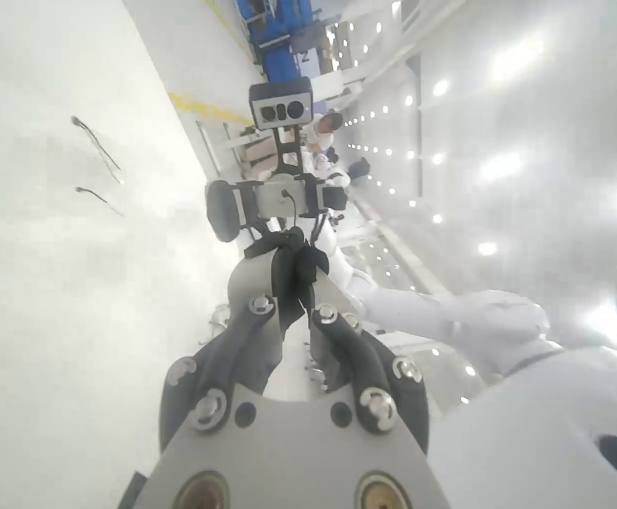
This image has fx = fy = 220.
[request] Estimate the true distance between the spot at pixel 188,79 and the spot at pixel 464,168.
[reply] 4.86 metres
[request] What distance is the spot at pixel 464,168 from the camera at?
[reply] 4.53 metres
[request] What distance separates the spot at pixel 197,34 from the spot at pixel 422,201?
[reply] 5.43 metres
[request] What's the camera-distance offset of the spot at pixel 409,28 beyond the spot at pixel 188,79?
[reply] 2.94 metres
